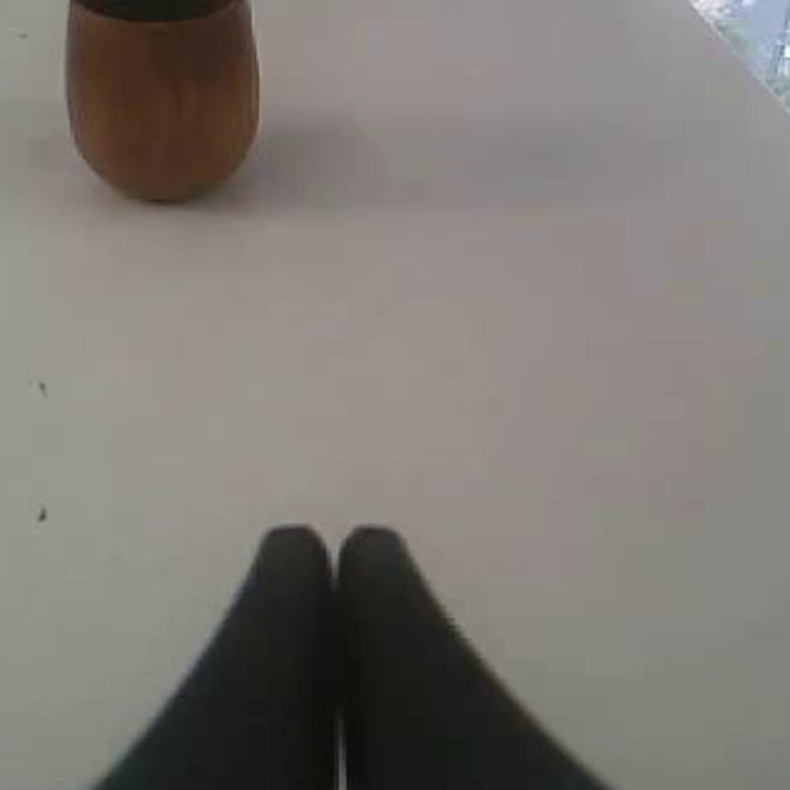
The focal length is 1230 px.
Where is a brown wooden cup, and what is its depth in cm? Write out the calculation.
Position in the image: (160, 73)
Edge pixels: (66, 80), (260, 80)
Size in the image = 260 - 66 = 194 px
Physical size ≈ 7.4 cm
Depth = focal length · physical size / size in the image = 1230 · 7.4 / 194 = 46.9 cm
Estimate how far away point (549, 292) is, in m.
0.45
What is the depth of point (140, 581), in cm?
32.9
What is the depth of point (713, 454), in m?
0.38
